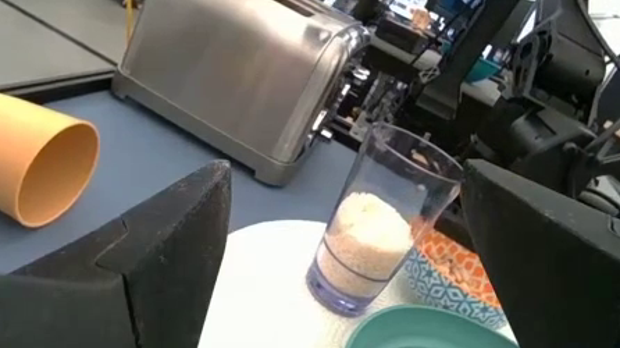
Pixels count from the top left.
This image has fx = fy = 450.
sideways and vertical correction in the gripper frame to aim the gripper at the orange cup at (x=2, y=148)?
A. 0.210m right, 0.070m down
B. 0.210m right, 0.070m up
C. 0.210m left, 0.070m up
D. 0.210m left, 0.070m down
D.

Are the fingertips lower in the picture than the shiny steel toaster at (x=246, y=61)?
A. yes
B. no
A.

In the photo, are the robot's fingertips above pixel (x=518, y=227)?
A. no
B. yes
B.

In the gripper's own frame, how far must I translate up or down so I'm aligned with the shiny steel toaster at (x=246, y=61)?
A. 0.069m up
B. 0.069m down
B.

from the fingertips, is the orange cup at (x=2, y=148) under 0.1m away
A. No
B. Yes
A.

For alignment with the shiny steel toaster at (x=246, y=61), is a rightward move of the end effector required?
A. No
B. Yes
A.

